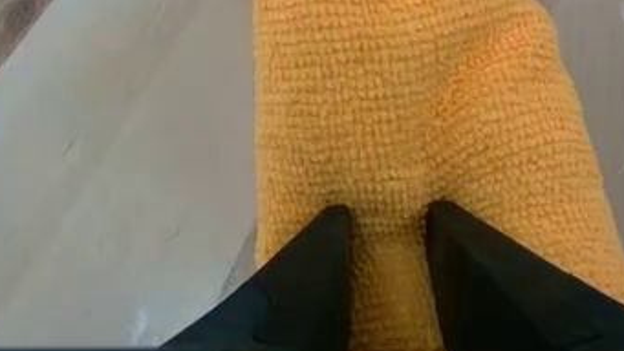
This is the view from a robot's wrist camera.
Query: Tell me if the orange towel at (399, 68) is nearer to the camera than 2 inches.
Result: No
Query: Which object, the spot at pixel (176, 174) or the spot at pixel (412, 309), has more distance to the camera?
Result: spot at pixel (176, 174)
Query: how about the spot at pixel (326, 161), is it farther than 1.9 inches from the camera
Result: Yes
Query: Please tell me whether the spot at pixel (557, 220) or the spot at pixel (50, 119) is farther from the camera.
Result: spot at pixel (50, 119)
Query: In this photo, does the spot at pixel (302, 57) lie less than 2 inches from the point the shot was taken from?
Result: No
